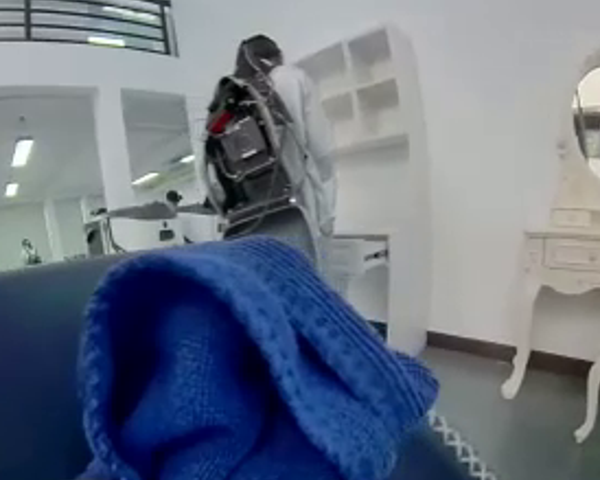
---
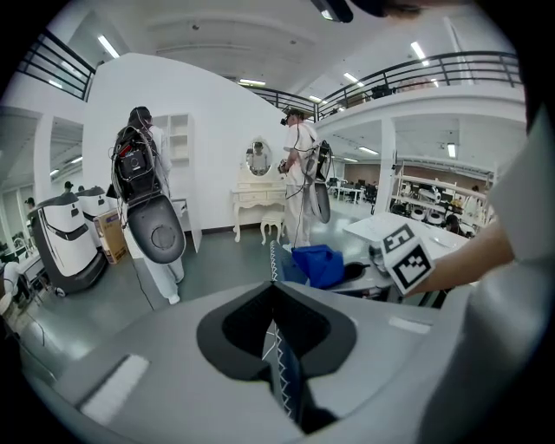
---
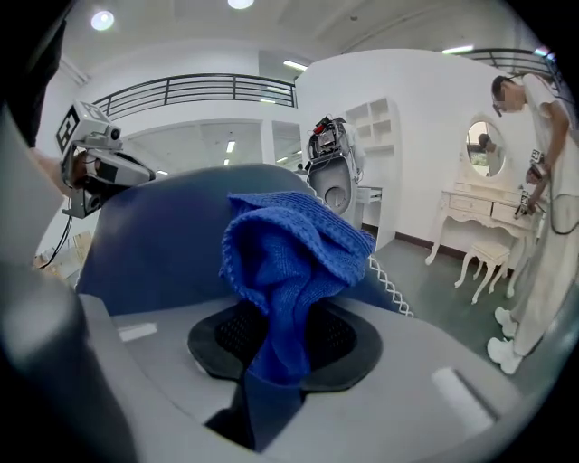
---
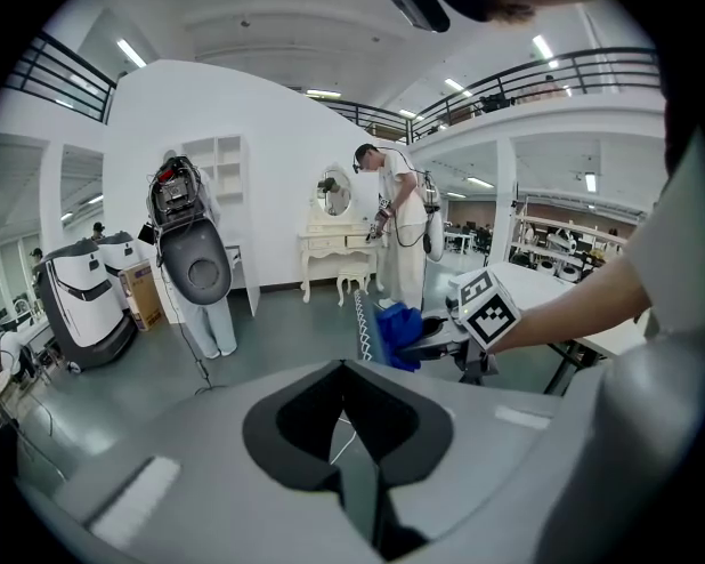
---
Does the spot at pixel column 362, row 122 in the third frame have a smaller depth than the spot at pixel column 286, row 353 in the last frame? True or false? False
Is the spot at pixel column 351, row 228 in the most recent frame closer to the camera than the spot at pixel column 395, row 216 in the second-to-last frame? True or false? False
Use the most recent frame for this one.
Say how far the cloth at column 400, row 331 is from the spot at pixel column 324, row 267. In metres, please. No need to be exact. Around 2.0 m
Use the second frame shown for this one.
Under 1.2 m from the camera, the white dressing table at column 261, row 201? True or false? False
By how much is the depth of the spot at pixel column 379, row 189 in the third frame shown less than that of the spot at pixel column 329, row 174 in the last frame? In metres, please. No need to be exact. 0.6 m
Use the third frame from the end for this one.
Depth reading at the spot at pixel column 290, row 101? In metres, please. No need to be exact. Around 3.0 m
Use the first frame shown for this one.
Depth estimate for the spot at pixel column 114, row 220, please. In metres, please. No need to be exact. Around 1.9 m
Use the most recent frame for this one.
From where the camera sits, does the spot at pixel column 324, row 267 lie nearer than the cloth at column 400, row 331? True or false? False
